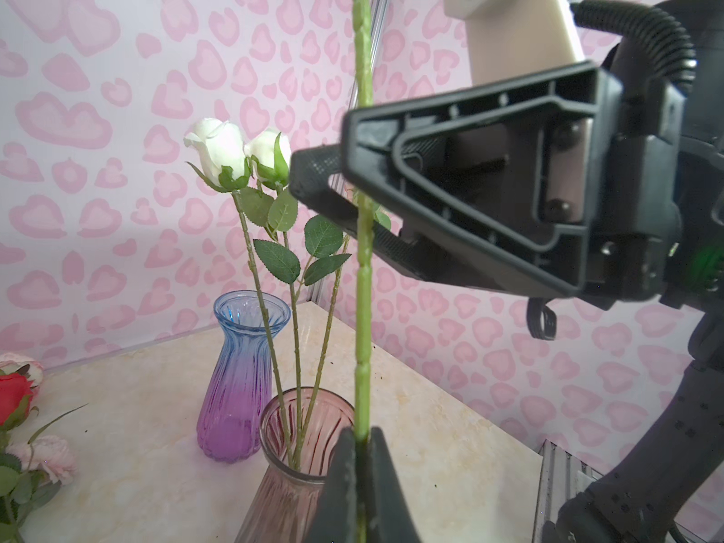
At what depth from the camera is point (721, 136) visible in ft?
0.44

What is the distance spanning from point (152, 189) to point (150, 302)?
215 millimetres

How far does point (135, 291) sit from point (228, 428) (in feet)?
1.13

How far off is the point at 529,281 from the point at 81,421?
0.61 metres

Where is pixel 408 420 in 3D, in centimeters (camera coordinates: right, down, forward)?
(9.6, 28.6, 62.7)

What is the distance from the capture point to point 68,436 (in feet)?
1.36

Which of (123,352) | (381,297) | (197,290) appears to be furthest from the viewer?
(381,297)

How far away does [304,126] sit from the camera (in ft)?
2.52

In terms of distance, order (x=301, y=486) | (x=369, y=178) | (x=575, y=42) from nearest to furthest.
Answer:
(x=369, y=178) → (x=575, y=42) → (x=301, y=486)

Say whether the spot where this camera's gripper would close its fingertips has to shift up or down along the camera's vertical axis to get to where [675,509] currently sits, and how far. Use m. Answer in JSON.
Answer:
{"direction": "down", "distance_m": 0.178}

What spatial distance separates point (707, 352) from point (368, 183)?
1.533ft

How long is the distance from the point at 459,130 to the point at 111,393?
0.63 m

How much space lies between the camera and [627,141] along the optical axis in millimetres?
93

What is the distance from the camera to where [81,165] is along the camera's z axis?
1.522ft

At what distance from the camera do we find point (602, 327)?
0.62 m

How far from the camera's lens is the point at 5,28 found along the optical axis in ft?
1.21

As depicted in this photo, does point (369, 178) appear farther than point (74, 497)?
No

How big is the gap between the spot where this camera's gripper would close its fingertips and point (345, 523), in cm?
3.4

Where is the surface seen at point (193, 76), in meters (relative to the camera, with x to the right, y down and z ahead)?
(-0.302, -0.328, 0.543)

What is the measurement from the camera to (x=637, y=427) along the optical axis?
0.61m

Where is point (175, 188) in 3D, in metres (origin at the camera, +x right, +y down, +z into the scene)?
(-0.359, -0.149, 0.582)

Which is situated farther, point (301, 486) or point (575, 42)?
point (301, 486)

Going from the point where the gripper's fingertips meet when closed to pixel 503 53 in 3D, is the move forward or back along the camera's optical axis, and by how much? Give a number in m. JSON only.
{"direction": "forward", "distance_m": 0.035}

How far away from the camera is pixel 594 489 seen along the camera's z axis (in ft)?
1.22

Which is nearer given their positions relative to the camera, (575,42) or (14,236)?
(575,42)

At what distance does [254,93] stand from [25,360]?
0.58m

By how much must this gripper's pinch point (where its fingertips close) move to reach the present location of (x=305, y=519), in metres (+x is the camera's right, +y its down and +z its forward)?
(-0.048, 0.153, 0.174)
